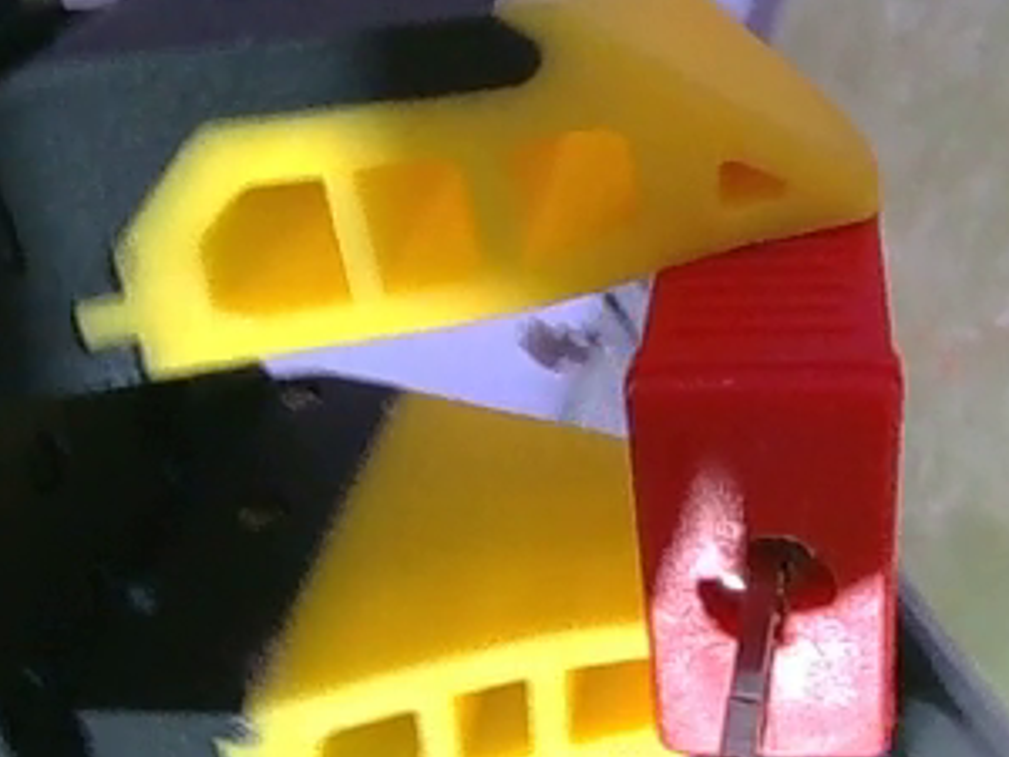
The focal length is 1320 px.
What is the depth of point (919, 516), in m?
0.476
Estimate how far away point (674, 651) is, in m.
0.106
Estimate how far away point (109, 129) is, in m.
0.093
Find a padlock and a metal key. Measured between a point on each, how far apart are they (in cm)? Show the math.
Padlock: at (765, 428), depth: about 9.6 cm
Metal key: at (748, 667), depth: about 9.5 cm
Difference across the image: about 1.7 cm
Depth difference = 9.6 - 9.5 = 0.1 cm
Distance = sqrt(difference across the image^2 + depth difference^2) = sqrt(1.7^2 + 0.1^2) = 1.7 cm
